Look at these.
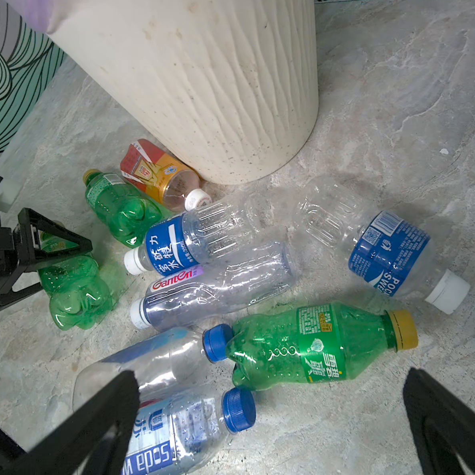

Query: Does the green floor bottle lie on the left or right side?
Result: Right.
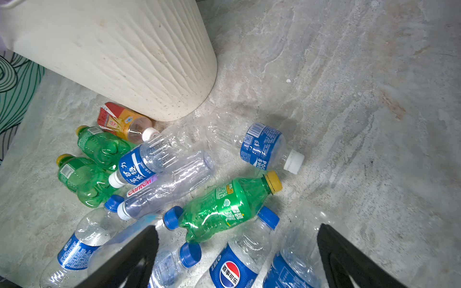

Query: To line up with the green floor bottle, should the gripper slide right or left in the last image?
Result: Left.
